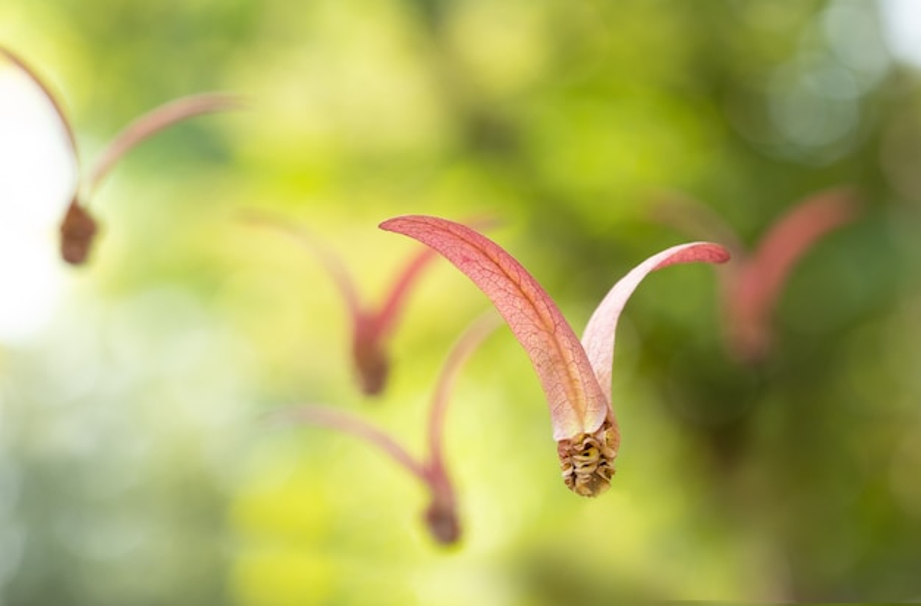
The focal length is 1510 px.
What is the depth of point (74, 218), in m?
0.422
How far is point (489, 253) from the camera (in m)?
0.308
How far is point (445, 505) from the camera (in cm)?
43.2
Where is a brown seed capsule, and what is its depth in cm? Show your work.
Position in the image: (589, 461)
Edge pixels: (575, 493), (608, 419)
Size in the image = sqrt((608 - 575)**2 + (493 - 419)**2) = 81 px
Actual size ~ 1.7 cm
Depth = focal length * actual size / size in the image = 1510 * 1.7 / 81 = 31.7 cm
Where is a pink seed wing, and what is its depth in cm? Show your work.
Position in the image: (523, 318)
Edge pixels: (417, 215), (602, 418)
Size in the image = sqrt((602 - 417)**2 + (418 - 215)**2) = 275 px
Actual size ~ 5.6 cm
Depth = focal length * actual size / size in the image = 1510 * 5.6 / 275 = 30.7 cm
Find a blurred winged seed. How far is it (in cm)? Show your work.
Position in the image: (396, 450)
Edge pixels: (425, 521), (478, 318)
Size in the image = sqrt((478 - 425)**2 + (521 - 318)**2) = 210 px
Actual size ~ 5.9 cm
Depth = focal length * actual size / size in the image = 1510 * 5.9 / 210 = 42.4 cm
